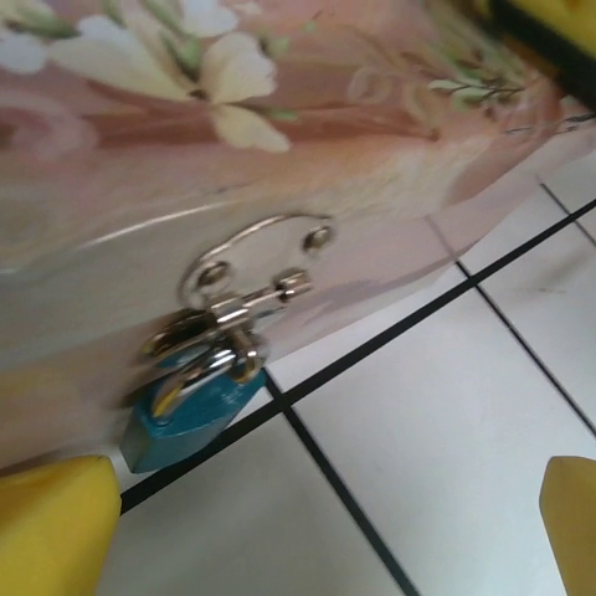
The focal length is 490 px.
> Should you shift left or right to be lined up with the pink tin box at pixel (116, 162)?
Left, that's it.
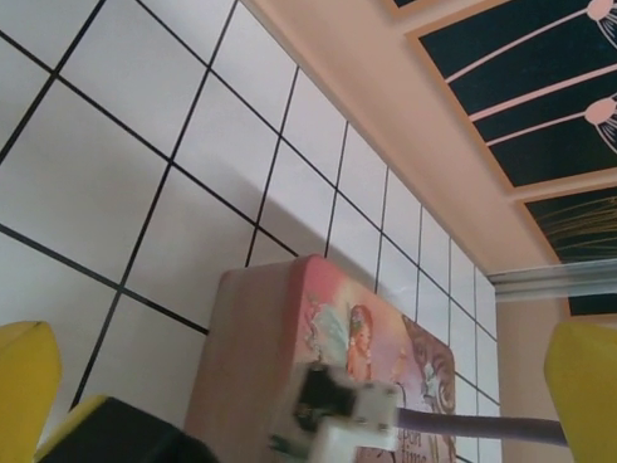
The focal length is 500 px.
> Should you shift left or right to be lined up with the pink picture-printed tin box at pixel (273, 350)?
Left, that's it.
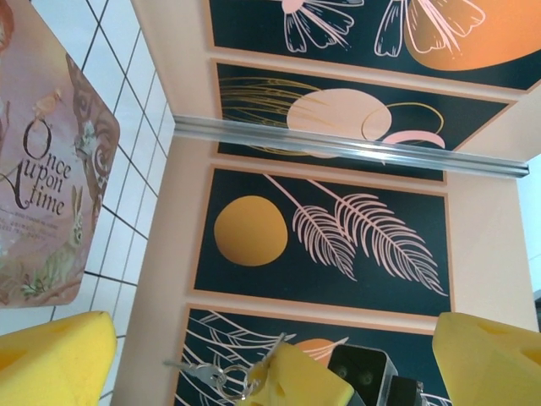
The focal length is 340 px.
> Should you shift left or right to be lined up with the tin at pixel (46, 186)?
Left, that's it.
